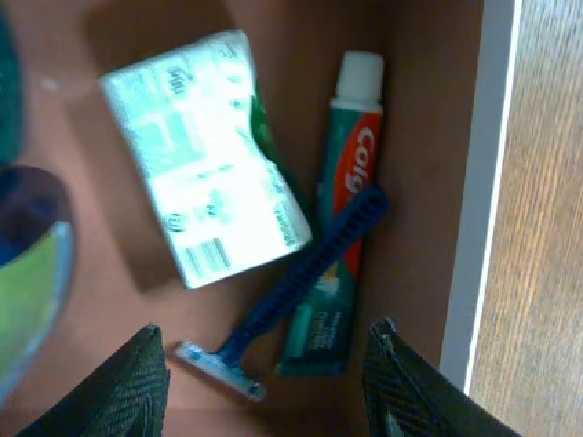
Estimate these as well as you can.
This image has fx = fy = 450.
Left or right of the claw is the container at 109,2? Tell me briefly.
Answer: Should be left.
wrist view, how much up or down to line the jaws with the container at 109,2? Give it in millimetres. Answer in a sentence.
Answer: Go 61 millimeters up.
Looking down the gripper's axis, how far ahead of the tips is the container at 109,2? Give it in millimetres. Tell me briefly.
Answer: 124 millimeters in the pointing direction.
